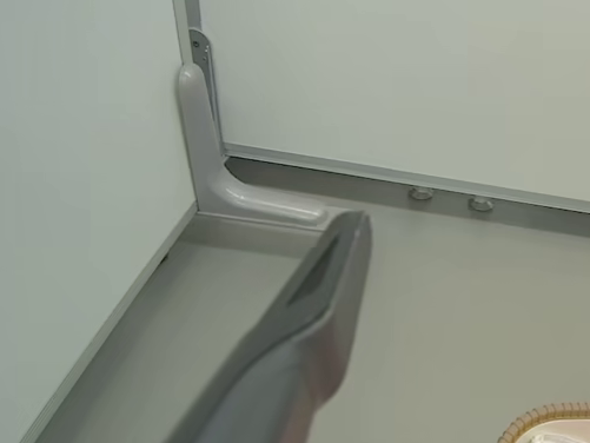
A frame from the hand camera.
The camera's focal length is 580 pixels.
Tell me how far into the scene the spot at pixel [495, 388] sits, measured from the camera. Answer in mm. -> 617 mm.
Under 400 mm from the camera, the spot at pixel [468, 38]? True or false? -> False.
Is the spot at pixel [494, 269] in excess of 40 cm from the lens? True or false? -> True.
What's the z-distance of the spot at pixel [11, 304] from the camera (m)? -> 0.493 m.
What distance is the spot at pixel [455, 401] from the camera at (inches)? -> 24.1 in.
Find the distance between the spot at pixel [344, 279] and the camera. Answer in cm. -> 9.7 cm.
